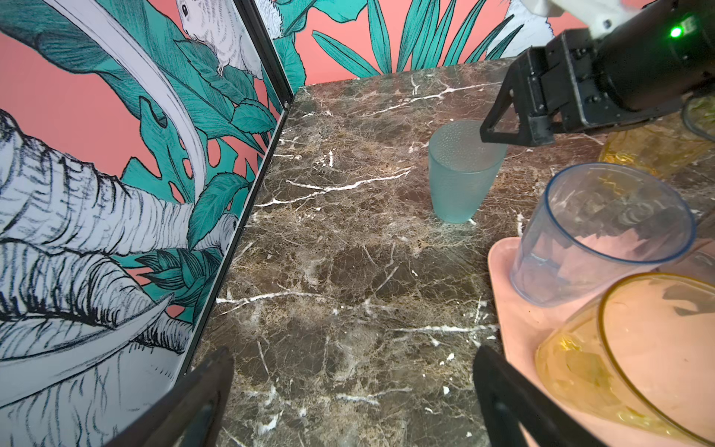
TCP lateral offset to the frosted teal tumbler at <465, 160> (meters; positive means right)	+0.126
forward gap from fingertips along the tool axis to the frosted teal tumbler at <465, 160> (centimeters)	20.0
